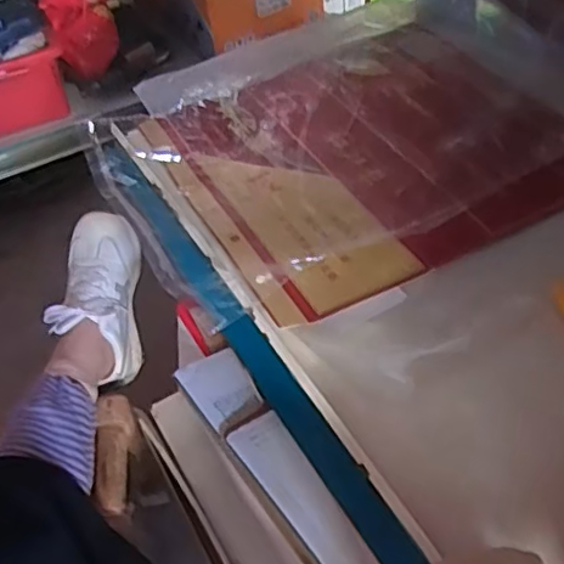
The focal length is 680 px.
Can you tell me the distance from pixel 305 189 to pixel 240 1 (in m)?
1.02

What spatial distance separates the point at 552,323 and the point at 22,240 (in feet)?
3.82

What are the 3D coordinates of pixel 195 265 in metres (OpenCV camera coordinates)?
(-0.058, -0.011, 0.458)

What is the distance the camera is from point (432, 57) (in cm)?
61.2

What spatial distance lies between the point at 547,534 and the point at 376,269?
0.615 feet

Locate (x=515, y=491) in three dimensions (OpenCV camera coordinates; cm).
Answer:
(11.8, 10.6, 34.9)

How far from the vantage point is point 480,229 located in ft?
1.53

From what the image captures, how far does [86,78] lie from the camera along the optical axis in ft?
4.50

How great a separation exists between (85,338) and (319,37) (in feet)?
1.41

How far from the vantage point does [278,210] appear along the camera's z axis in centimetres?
50.1

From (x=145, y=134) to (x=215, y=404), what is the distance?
0.26 meters

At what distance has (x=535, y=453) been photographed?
35.9 centimetres

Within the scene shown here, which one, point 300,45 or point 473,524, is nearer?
point 473,524

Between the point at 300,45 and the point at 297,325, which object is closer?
the point at 297,325

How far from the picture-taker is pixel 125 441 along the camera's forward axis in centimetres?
80.0

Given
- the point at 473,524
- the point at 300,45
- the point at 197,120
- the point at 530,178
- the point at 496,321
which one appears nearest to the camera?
the point at 473,524

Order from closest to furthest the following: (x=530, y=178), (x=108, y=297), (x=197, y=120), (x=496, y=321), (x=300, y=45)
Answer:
(x=496, y=321)
(x=530, y=178)
(x=197, y=120)
(x=300, y=45)
(x=108, y=297)

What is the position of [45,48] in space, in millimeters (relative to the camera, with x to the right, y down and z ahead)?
(-444, -440, 1276)

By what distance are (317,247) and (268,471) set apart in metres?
0.24

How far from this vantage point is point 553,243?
446 millimetres

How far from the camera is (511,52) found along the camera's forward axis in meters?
0.59

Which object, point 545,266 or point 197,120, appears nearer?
point 545,266

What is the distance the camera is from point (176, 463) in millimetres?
779
